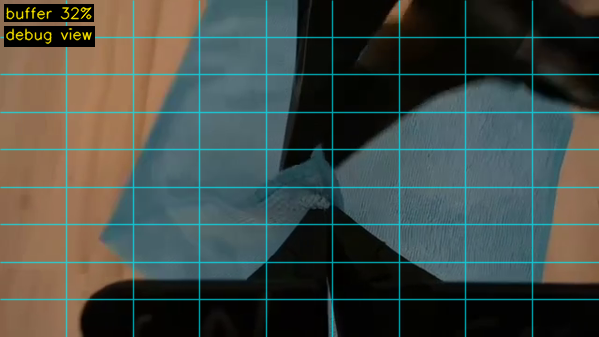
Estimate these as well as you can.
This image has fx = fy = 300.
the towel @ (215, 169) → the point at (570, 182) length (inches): 10.4
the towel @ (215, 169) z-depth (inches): 8.0
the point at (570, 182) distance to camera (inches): 9.0
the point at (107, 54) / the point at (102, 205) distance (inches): 4.1
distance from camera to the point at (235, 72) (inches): 8.5
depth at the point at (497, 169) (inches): 8.8
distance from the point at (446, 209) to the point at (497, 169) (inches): 2.1
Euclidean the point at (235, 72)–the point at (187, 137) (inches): 2.2
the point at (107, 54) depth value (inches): 8.1
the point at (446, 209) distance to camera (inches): 8.5
